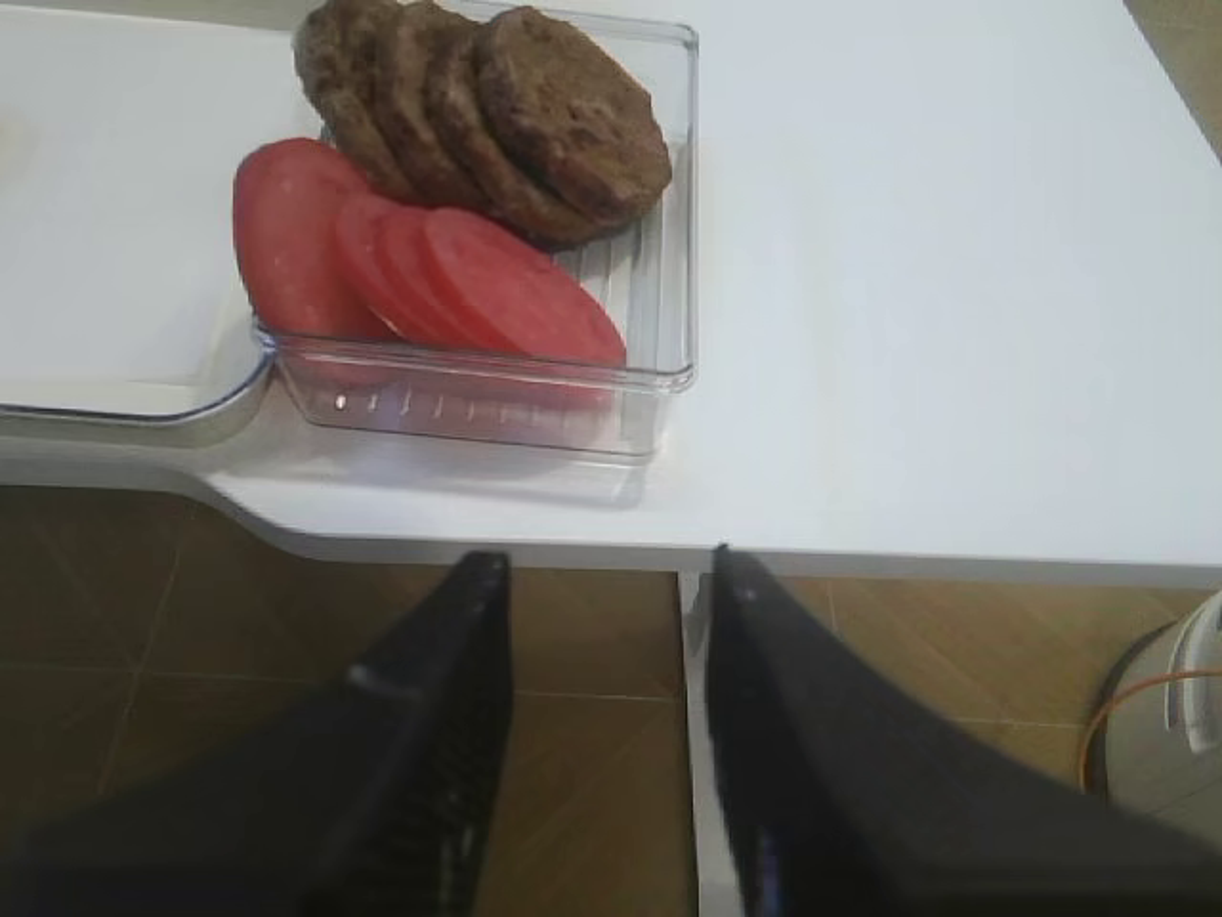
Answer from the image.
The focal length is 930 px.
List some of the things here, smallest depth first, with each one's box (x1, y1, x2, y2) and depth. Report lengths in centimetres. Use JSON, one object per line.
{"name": "red tomato slice", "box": [233, 138, 393, 340], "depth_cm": 28.4}
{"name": "red tomato slice", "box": [376, 206, 496, 350], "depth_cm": 29.1}
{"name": "red tomato slice", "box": [336, 195, 447, 346], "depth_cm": 29.9}
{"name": "red tomato slice", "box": [422, 208, 626, 367], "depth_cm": 30.0}
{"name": "brown meat patty", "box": [294, 0, 420, 203], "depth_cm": 31.9}
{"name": "brown meat patty", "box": [426, 36, 605, 246], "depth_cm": 32.2}
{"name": "brown meat patty", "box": [372, 0, 489, 210], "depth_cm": 34.4}
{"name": "brown meat patty", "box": [477, 8, 672, 224], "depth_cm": 34.4}
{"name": "clear plastic container", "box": [256, 13, 697, 460], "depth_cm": 37.0}
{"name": "white tray", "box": [0, 6, 317, 439], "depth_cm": 38.6}

